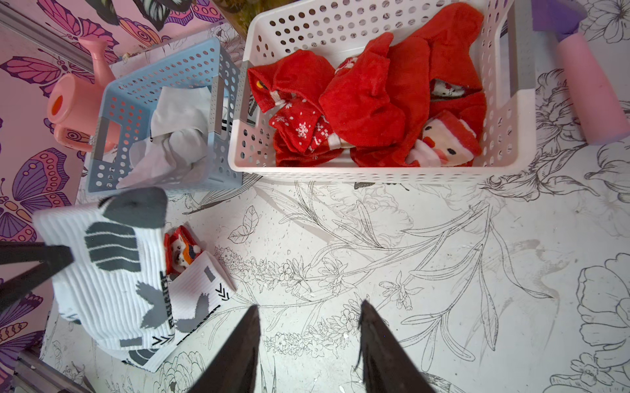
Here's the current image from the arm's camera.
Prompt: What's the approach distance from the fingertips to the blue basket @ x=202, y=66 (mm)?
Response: About 366 mm

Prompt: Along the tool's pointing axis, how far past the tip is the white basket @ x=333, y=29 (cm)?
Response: About 30 cm

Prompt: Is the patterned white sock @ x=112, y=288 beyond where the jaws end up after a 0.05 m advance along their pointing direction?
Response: Yes

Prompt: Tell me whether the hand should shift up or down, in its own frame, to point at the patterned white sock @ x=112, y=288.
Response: Down

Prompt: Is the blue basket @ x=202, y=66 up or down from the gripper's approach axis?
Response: Up

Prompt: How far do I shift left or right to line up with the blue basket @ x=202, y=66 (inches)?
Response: 7 in to the left

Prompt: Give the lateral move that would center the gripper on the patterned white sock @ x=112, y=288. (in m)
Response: 0.20 m to the left

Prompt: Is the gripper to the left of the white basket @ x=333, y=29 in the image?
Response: Yes

